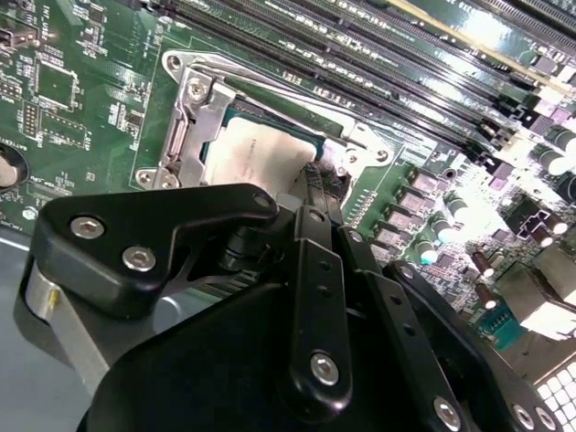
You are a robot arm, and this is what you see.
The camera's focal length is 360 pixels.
How far into the scene is the cpu cover near [182, 135], counting from the camera? No need to be exact.
I'd estimate 0.15 m.
Tell me the distance from the viewpoint to the spot at [90, 99]. No need to be exact.
0.15 m, roughly.
The spot at [313, 20] from the cpu cover near [182, 135], distance? No need to be exact.
That's roughly 0.07 m.
is the spot at [502, 349] nearer to camera compared to the spot at [313, 20]
(yes/no)
no
Which is at a greater distance from the camera, the spot at [491, 226] or the spot at [323, 407]?
The spot at [491, 226] sits farther back.
